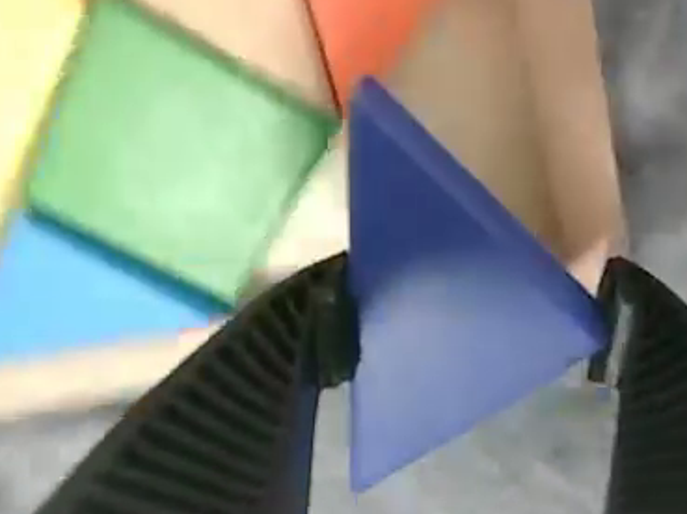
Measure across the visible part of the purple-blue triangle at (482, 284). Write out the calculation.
True span ~ 3.0 cm
Edge pixels: (350, 286), (578, 284)
Apparent span = sqrt((578 - 350)**2 + (286 - 284)**2) = 228 px
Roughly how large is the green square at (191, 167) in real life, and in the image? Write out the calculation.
True span ~ 3.6 cm
Edge pixels: (59, 89), (279, 219)
Apparent span = sqrt((279 - 59)**2 + (219 - 89)**2) = 256 px
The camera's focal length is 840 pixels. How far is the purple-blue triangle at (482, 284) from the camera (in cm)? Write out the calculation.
Depth = focal length * true span / apparent span = 840 * 3.0 / 228 = 11.1 cm
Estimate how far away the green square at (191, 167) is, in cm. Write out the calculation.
Depth = focal length * true span / apparent span = 840 * 3.6 / 256 = 11.8 cm
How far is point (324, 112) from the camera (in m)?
0.118
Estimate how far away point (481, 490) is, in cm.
15.9
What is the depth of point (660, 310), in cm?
11.1
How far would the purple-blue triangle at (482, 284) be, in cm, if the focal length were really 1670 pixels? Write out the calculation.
Depth = focal length * true span / apparent span = 1670 * 3.0 / 228 = 22.0 cm
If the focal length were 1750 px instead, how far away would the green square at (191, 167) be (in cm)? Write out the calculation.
Depth = focal length * true span / apparent span = 1750 * 3.6 / 256 = 24.6 cm
